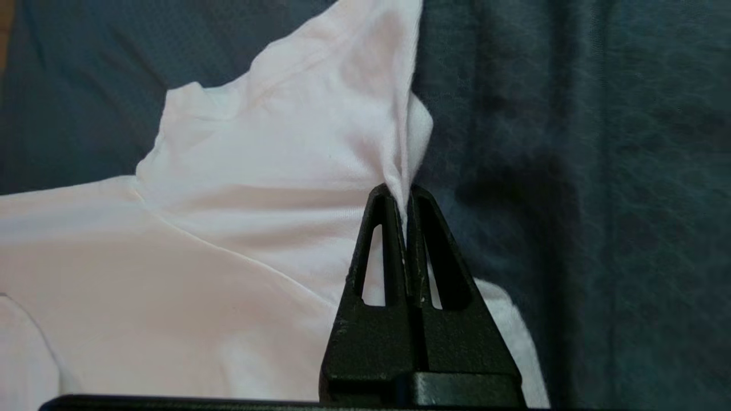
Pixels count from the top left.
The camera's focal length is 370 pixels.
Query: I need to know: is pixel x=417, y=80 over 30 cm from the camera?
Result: no
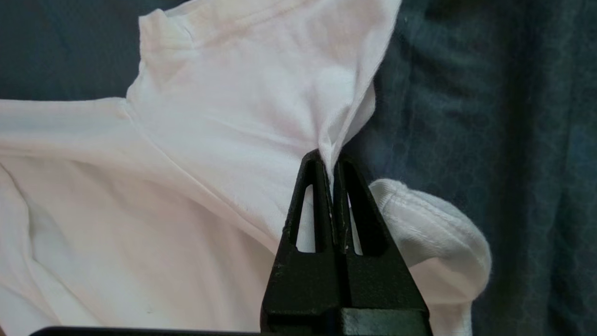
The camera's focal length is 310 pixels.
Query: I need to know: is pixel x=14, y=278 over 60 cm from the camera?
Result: no
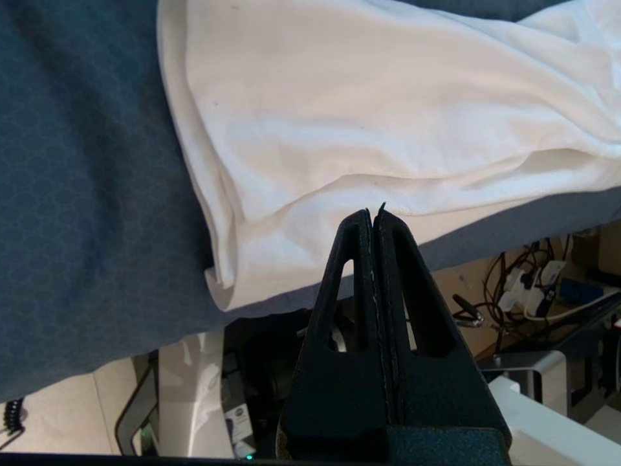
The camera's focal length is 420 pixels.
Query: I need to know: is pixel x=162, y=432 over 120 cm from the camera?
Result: no
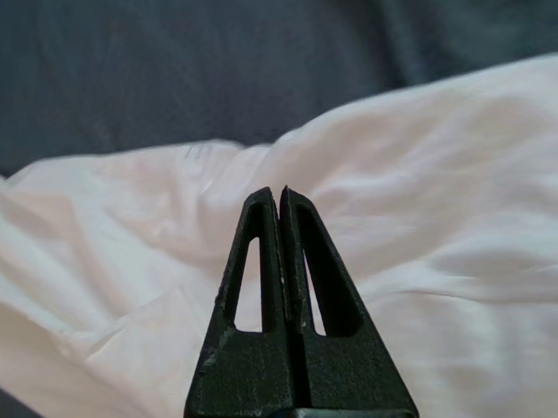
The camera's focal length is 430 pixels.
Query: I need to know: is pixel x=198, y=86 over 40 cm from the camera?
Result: no
